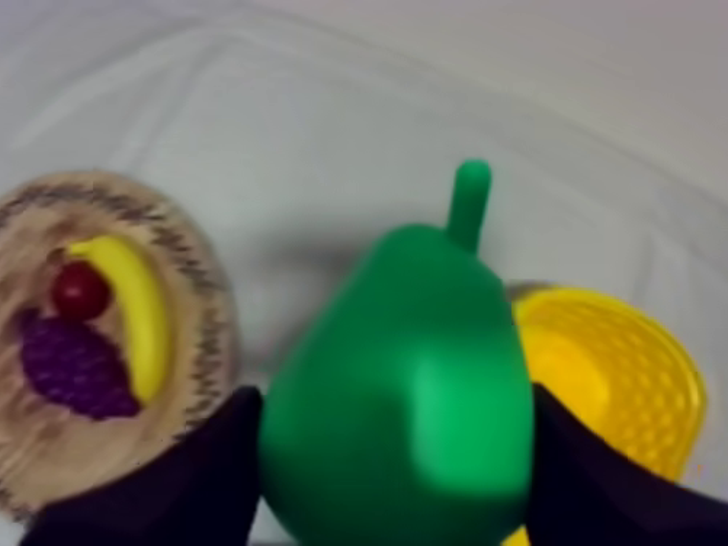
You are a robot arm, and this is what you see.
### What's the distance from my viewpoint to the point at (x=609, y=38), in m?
0.383 m

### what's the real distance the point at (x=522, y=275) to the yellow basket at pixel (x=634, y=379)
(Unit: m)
0.127 m

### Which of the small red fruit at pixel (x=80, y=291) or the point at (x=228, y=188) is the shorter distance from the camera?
the small red fruit at pixel (x=80, y=291)

